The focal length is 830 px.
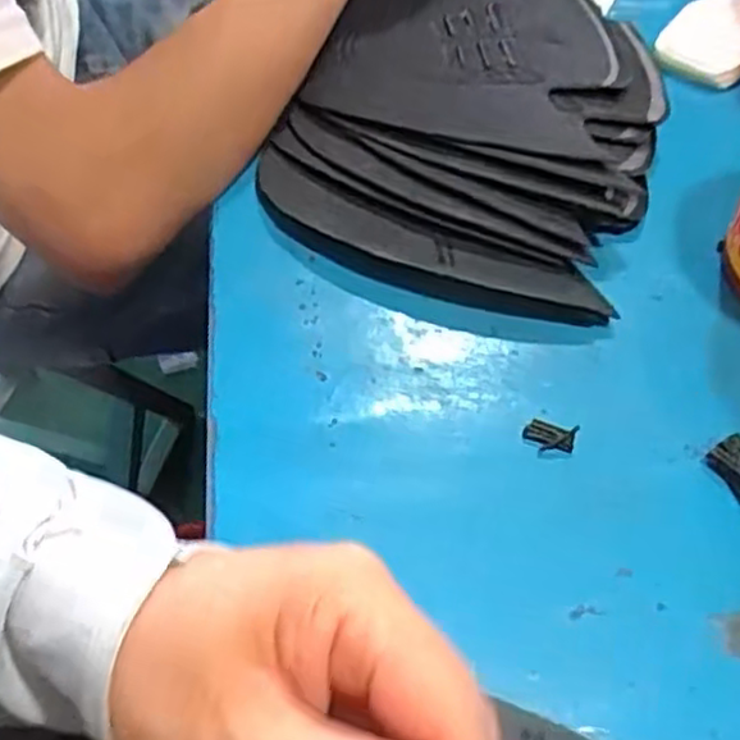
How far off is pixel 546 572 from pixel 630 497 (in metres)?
0.06

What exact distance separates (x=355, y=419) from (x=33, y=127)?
0.18 metres

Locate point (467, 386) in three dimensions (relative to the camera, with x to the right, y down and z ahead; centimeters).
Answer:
(4.4, 0.9, 37.5)

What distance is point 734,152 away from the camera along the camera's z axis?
482 mm

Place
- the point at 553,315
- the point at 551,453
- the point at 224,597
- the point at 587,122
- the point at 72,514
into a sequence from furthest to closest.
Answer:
the point at 587,122, the point at 553,315, the point at 551,453, the point at 72,514, the point at 224,597

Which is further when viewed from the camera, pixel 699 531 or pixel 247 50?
pixel 247 50

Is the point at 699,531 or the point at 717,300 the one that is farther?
the point at 717,300

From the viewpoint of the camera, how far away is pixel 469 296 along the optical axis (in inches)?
15.68

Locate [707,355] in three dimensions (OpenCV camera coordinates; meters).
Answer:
(0.158, -0.005, 0.397)

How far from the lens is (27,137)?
35.5 cm

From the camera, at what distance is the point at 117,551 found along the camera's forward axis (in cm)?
20.5

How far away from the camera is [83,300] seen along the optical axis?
1.934 ft

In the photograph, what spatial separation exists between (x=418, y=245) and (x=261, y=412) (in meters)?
0.11

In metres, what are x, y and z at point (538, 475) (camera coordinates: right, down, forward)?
(0.071, 0.046, 0.352)

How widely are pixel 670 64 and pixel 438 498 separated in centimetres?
33.4

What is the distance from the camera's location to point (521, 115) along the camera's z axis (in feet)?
1.44

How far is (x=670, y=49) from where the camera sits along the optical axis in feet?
1.74

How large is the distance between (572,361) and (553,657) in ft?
0.47

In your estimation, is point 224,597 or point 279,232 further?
point 279,232

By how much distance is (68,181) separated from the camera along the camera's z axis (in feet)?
1.19

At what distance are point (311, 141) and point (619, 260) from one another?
0.17 metres

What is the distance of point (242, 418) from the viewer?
358 millimetres

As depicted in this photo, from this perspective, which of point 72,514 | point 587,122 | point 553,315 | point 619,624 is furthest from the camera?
point 587,122
